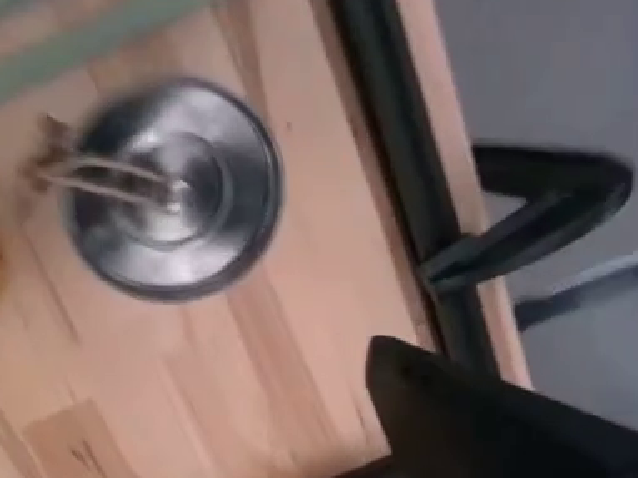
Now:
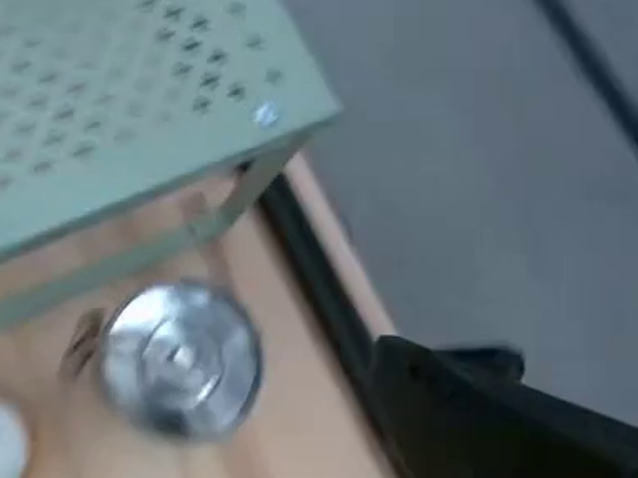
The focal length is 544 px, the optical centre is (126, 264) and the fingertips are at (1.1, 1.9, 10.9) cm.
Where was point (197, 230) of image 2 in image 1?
out of view
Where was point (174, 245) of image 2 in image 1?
[182, 3]
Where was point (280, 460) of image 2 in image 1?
[286, 282]
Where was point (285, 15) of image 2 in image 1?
out of view
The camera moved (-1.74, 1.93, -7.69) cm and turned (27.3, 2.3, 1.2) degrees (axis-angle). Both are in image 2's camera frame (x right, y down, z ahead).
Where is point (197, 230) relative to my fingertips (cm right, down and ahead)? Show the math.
Match in image 1: out of view, so can't triangulate
Depth ≈ 35.0 cm
Right of the camera = (x - centre x) · depth / focal length = (197 - 126) · 35.0 / 544 = 4.6 cm
Down from the camera = (y - centre y) · depth / focal length = (230 - 264) · 35.0 / 544 = -2.2 cm
Offset = (right, down, depth) - fingertips = (4.6, -2.2, 35.0) - (1.1, 1.9, 10.9) = (3.5, -4.1, 24.1) cm
Is that point where the fingertips would close? no
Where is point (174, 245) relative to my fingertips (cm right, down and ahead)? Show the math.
Match in image 1: (182, 3)
Lens distortion: small
Corrected for the turn = (182, 3) rotated by (-27.3, -2.3, -1.2) degrees = (153, 279)
Shift in y = 279 - 245 = 34 px
Pixels from centre = 279 - 264 = 15 px
Depth = (focal length · move down - pixels from centre · move ahead) / shift = (544 · 1.93 - 15 · (-7.69)) / 34 = (1049.92 - (-115.35)) / 34 = 1165.27 / 34 = 34.3 cm
Right of the camera = (x - centre x) · depth / focal length = (174 - 126) · 34.3 / 544 = 3.0 cm
Down from the camera = (y - centre y) · depth / focal length = (245 - 264) · 34.3 / 544 = -1.2 cm
Offset = (right, down, depth) - fingertips = (3.0, -1.2, 34.3) - (1.1, 1.9, 10.9) = (1.9, -3.1, 23.4) cm
Is that point where the fingertips would close? no
